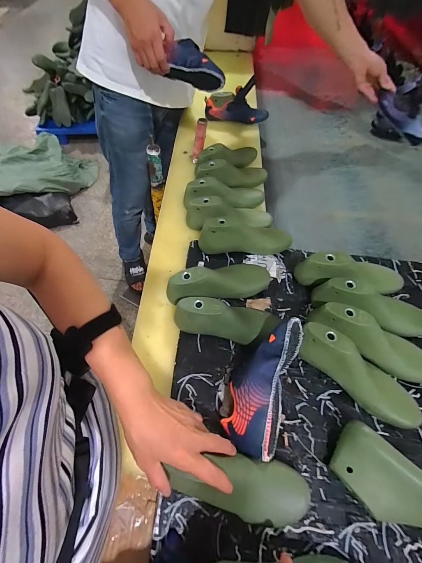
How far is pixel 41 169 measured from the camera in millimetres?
1560

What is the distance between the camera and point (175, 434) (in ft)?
1.08

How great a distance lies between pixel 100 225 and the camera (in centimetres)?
157.2

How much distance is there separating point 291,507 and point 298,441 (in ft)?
0.27

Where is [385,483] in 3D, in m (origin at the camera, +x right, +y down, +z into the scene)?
(0.216, 0.253, 0.406)

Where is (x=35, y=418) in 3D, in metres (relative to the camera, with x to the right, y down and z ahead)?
(-0.124, 0.094, 0.187)

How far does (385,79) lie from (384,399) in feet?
3.21

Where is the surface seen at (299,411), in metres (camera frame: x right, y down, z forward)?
(0.134, 0.200, 0.477)

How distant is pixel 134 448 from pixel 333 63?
1.52 meters

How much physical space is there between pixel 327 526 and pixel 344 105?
1314 millimetres

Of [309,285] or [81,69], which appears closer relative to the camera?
[309,285]

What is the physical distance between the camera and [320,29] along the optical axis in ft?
3.11

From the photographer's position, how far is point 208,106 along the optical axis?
895 mm

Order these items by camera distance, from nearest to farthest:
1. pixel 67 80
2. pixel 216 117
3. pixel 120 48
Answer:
1. pixel 120 48
2. pixel 216 117
3. pixel 67 80

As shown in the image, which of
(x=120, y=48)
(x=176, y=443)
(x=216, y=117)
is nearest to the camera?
(x=176, y=443)

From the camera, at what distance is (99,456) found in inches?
12.80

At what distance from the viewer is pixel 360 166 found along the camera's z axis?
955mm

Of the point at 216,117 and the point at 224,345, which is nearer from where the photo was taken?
the point at 224,345

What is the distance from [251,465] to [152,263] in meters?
0.40

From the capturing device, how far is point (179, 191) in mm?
721

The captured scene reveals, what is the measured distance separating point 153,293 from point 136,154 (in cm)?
50.4

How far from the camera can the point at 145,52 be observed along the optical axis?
58.3 centimetres

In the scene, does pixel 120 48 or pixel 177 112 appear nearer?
pixel 120 48
